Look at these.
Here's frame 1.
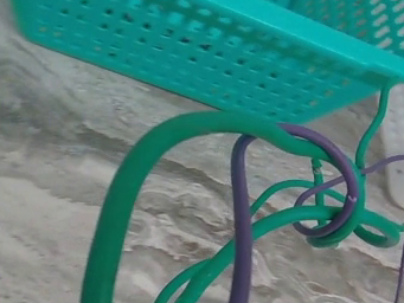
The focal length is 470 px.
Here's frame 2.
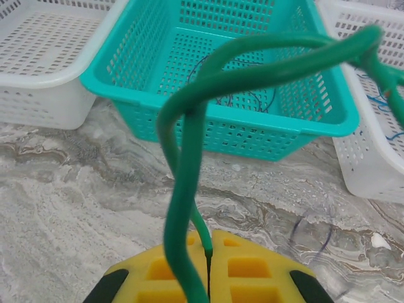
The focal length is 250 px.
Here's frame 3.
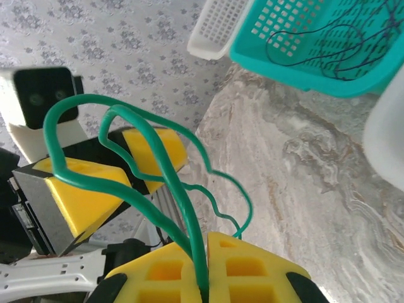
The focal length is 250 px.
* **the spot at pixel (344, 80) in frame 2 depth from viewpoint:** 264 millimetres
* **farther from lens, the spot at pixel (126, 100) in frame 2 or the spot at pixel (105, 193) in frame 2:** the spot at pixel (105, 193) in frame 2
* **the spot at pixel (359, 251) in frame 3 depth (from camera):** 239 millimetres
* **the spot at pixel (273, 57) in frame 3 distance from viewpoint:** 384 millimetres
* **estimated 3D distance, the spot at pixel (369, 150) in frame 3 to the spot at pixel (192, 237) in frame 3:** 148 millimetres
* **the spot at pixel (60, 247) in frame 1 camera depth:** 221 millimetres
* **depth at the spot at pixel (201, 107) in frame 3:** 691 millimetres
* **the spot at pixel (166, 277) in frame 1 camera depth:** 237 millimetres
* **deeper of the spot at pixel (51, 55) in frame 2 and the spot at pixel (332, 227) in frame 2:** the spot at pixel (51, 55) in frame 2
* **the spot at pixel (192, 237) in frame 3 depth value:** 62 millimetres
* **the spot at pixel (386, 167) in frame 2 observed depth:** 217 millimetres
